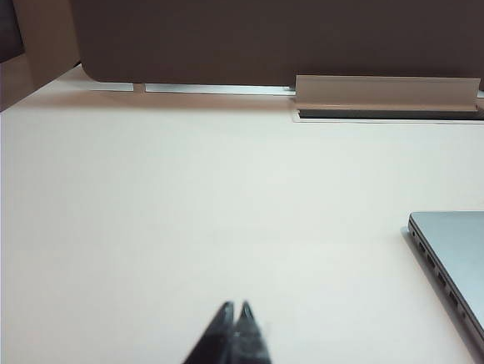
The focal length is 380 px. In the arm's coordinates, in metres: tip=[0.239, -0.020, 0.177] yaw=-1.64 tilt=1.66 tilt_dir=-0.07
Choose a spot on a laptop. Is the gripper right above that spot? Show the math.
Laptop: at (483, 255)
Going straight down, the gripper lands: below the picture
Offset right in the picture ≈ 0.193 m
Offset up in the picture ≈ 0.201 m
Picture right, in the arm's axes = (cos(yaw), sin(yaw)) = (cos(-1.64), sin(-1.64)) = (-0.069, -0.998)
Picture up, in the arm's axes = (-sin(yaw), cos(yaw)) = (0.998, -0.069)
Move = offset right · picture right + offset up · picture up = 0.193 · (-0.069, -0.998) + 0.201 · (0.998, -0.069) = (0.187, -0.206) m
New position = tip + move = (0.239, -0.020) + (0.187, -0.206) = (0.426, -0.226) m
Length of the move = √(0.187² + (-0.206)²) = 0.278 m
Lined up (within 0.02 m)? 0.278 ≥ 0.02, so no
